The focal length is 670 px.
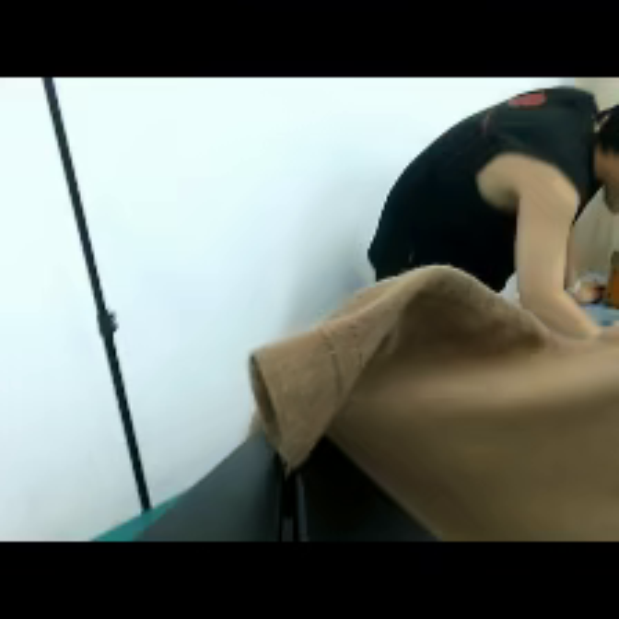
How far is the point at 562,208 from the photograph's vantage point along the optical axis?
1.172 meters

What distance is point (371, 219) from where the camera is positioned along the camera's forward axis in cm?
184.7
